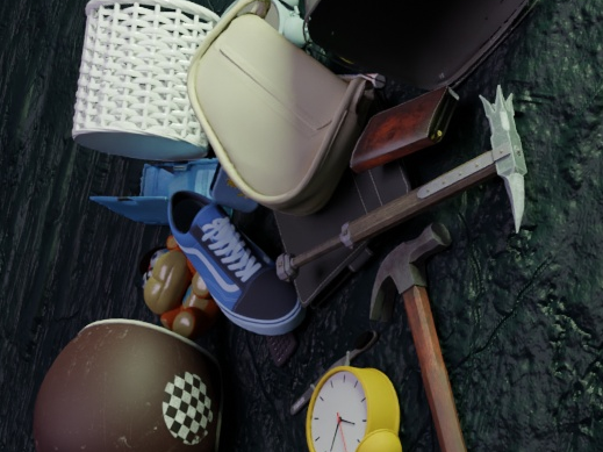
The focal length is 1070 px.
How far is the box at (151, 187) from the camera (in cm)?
146.0
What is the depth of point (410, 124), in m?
1.075
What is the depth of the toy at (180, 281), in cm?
139.3
